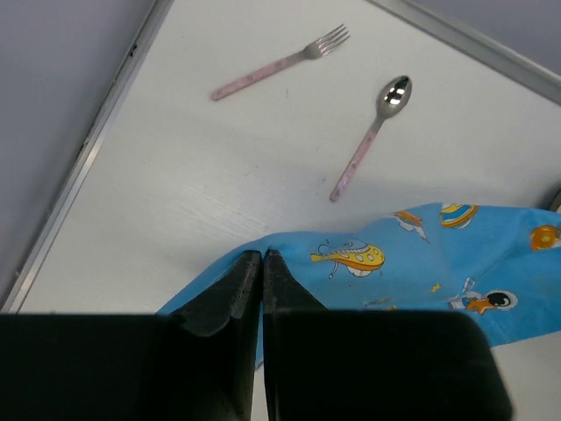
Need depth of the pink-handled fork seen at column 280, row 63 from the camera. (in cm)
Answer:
49.0 centimetres from the camera.
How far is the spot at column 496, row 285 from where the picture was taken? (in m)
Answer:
Roughly 0.386 metres from the viewpoint.
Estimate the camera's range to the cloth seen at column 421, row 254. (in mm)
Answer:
Looks like 365 millimetres.
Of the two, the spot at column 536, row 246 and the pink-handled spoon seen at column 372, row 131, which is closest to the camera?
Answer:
Should be the spot at column 536, row 246.
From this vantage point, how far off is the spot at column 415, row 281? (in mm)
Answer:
361 millimetres.
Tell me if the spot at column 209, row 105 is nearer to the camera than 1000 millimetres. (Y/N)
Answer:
Y
